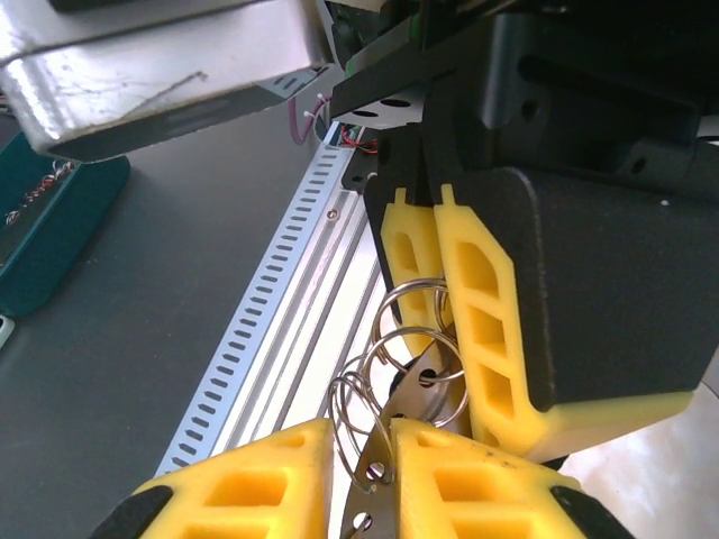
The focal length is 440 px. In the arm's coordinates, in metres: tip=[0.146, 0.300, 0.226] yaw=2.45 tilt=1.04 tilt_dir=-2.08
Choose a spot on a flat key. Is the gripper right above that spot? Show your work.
Flat key: pixel (415, 382)
Where the gripper would land: (365, 443)
Gap right in the picture ≈ 0.011 m
Gap up in the picture ≈ 0.012 m
Picture right, in the arm's axes = (cos(yaw), sin(yaw)) = (cos(2.45), sin(2.45)) = (-0.770, 0.638)
Picture up, in the arm's axes = (-sin(yaw), cos(yaw)) = (-0.638, -0.770)
Move = gap right × picture right + gap up × picture up = 0.011 × (-0.770, 0.638) + 0.012 × (-0.638, -0.770) = (-0.016, -0.002) m
Goal = tip + move = (0.146, 0.300) + (-0.016, -0.002) = (0.130, 0.298) m
Distance to move = √((-0.016)² + (-0.002)²) = 0.016 m
Lined up (within 0.02 m)? 0.016 < 0.02, so yes
